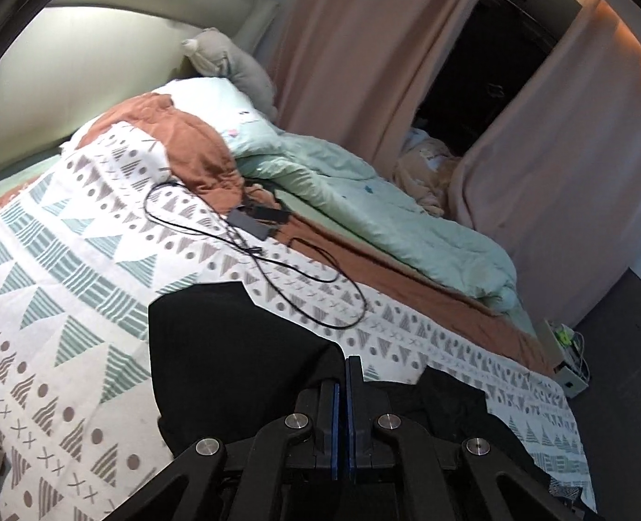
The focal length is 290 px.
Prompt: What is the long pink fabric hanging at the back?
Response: It is a pair of curtains.

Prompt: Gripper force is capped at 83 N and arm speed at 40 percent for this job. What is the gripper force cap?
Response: The gripper force is capped at 83 N.

Prompt: The grey plush pillow at x=240, y=64 closer than the spot at x=578, y=364? (Y/N)
Response: Y.

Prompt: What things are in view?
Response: Bed, bedding, grey cushion, black cloth, cable with adapter, curtains.

Prompt: The small box at x=570, y=371 vs the mint-green duvet at x=384, y=227, which is nearer the lens?
Response: The mint-green duvet is the nearer one.

Prompt: Check whether the distance from the camera to the power adapter at x=253, y=224 exceeds 1.2 metres. (Y/N)
Response: N.

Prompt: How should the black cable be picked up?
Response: Gently, without tugging or tangling it.

Prompt: Given 3 metres, is the spot at x=579, y=350 nearer the camera than that? (Y/N)
Response: Y.

